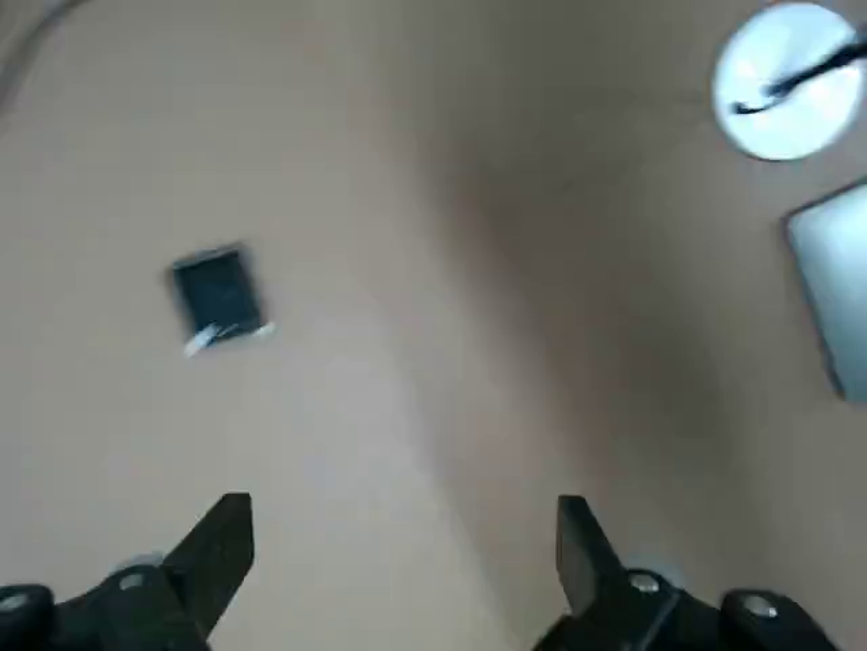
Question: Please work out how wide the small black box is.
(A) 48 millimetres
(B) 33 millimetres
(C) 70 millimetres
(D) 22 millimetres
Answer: (C) 70 millimetres

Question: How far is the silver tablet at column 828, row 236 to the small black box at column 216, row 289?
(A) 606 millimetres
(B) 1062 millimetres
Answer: (A) 606 millimetres

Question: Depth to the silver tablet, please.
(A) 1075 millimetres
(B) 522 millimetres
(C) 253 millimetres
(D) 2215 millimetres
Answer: (B) 522 millimetres

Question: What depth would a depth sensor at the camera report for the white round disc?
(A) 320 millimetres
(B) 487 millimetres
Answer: (B) 487 millimetres

